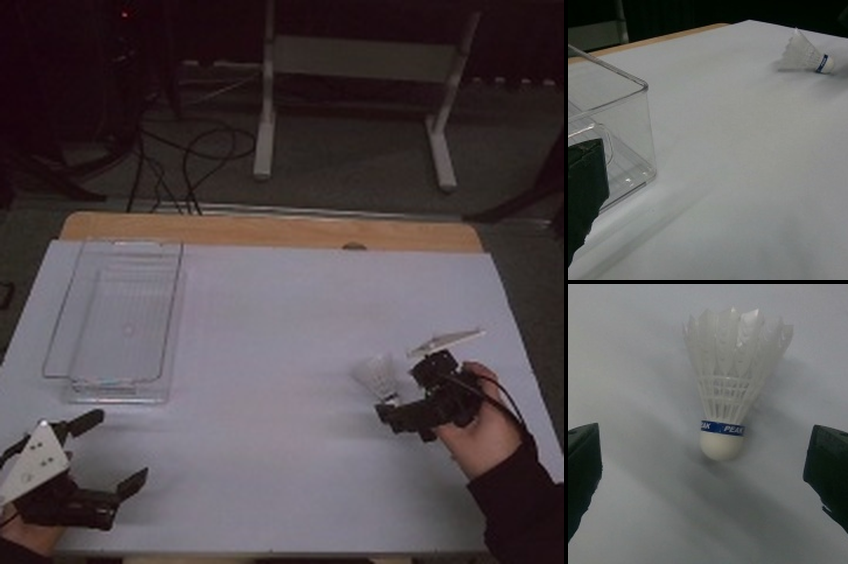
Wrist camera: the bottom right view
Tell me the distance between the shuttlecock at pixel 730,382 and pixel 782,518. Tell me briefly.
The shuttlecock at pixel 730,382 and pixel 782,518 sit about 8.7 cm from each other.
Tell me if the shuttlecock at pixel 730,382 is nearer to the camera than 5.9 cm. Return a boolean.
false
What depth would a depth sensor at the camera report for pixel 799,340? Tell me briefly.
From where the picture was taken, pixel 799,340 is about 18.5 cm away.
